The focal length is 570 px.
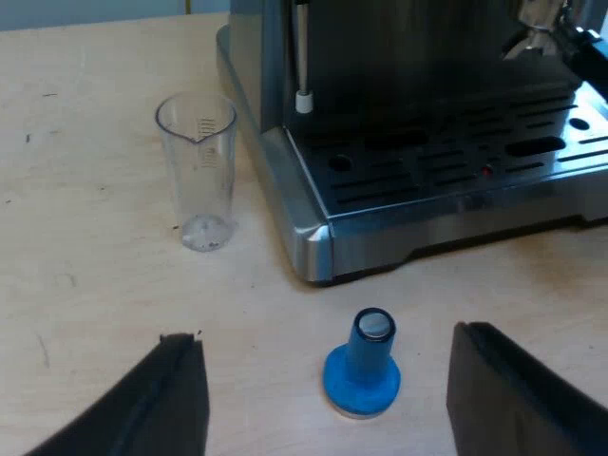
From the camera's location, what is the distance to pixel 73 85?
0.591 m

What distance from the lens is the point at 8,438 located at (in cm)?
34.2

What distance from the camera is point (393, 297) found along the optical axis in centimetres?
43.3

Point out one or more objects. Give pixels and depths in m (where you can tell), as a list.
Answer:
- blue tamper (362, 368): 0.345 m
- espresso machine (427, 199): 0.427 m
- desk (85, 286): 0.421 m
- measuring glass (197, 171)

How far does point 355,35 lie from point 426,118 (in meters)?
0.099

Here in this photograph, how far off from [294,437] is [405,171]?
21.4 cm

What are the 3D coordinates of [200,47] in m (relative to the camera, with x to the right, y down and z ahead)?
(-0.126, -0.221, 0.657)

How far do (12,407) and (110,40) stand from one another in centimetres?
44.8

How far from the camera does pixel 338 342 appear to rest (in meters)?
0.404

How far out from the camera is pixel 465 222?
1.426ft

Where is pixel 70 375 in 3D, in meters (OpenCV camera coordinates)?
(-0.154, 0.086, 0.372)

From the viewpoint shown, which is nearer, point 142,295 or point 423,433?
point 423,433

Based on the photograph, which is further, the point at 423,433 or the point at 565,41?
the point at 565,41

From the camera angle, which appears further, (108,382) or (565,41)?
(565,41)

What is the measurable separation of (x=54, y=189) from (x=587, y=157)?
1.445 feet

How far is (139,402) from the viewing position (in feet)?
0.287

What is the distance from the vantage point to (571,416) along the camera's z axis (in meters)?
0.080

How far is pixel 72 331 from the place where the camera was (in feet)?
1.297
